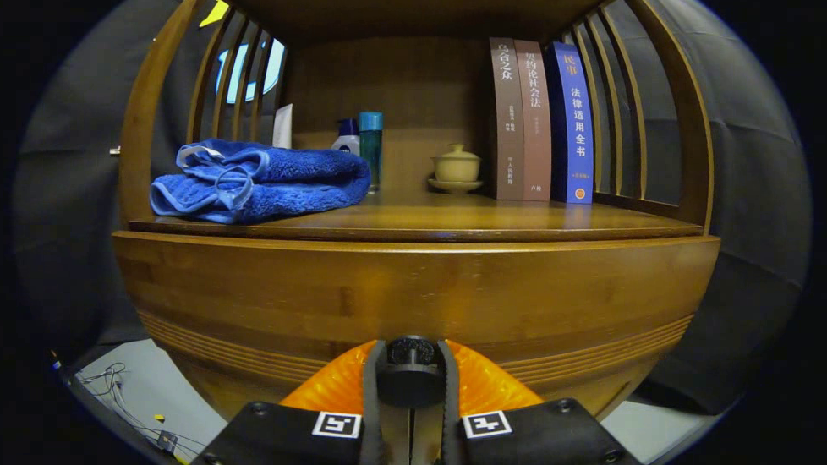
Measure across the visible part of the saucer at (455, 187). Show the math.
Real size: about 6.9 cm
Edge pixels: (431, 184), (477, 188)
Size in the image = sqrt((477 - 431)^2 + (188 - 184)^2) = 46 px
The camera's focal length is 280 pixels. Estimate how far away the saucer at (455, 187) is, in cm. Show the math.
Distance = focal length * real size / size in the image = 280 * 6.9 / 46 = 42.0 cm
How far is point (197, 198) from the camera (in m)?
0.153
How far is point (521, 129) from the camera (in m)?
0.309
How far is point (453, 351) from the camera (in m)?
0.122
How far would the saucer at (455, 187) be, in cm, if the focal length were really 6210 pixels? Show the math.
Distance = focal length * real size / size in the image = 6210 * 6.9 / 46 = 931.5 cm
